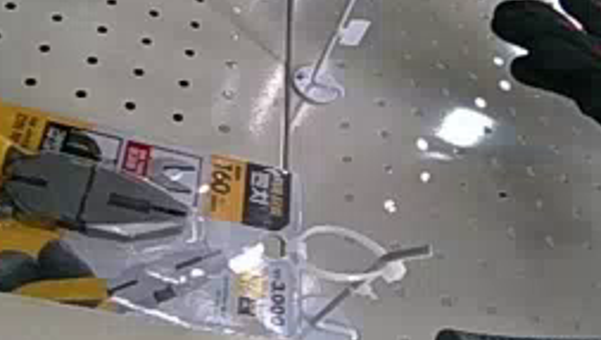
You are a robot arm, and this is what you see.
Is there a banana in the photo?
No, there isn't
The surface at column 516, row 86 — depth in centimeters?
The surface at column 516, row 86 lies at roughly 45.5 cm from the camera.
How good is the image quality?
The image is blurry and low in detail, with bright glare spots.
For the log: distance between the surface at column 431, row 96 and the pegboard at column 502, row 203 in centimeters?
Between the surface at column 431, row 96 and the pegboard at column 502, row 203, the distance is 9.5 cm.
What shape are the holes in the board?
Small and round
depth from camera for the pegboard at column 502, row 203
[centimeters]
In this image, the depth of the pegboard at column 502, row 203 is roughly 36.7 cm.
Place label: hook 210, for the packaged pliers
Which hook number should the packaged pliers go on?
Hook 210
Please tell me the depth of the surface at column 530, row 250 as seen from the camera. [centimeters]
Measured from the camera, the surface at column 530, row 250 is 35.0 cm away.
